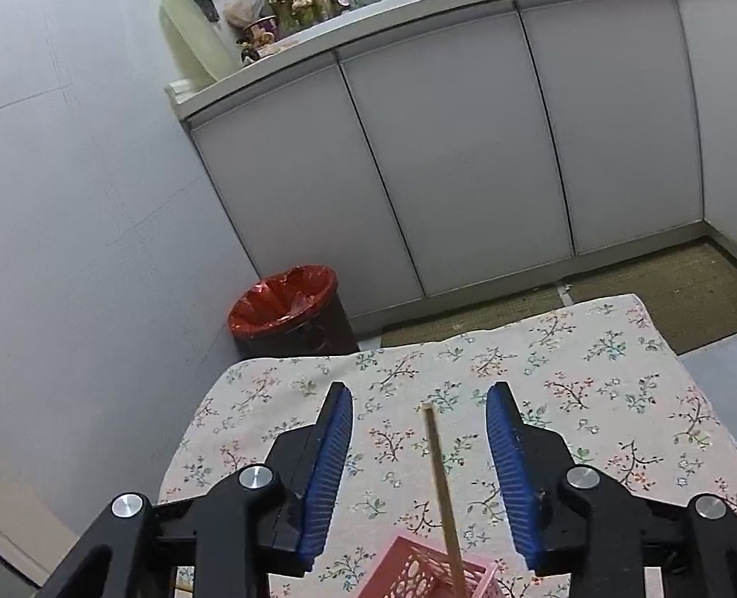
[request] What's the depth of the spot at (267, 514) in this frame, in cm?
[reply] 7.8 centimetres
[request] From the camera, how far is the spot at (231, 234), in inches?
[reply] 42.1 inches
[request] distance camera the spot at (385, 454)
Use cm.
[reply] 45.4 centimetres
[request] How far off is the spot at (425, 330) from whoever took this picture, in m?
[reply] 1.150 metres
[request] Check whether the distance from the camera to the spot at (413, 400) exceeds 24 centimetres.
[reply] yes
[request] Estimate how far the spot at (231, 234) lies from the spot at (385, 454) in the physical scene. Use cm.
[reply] 78.9 centimetres
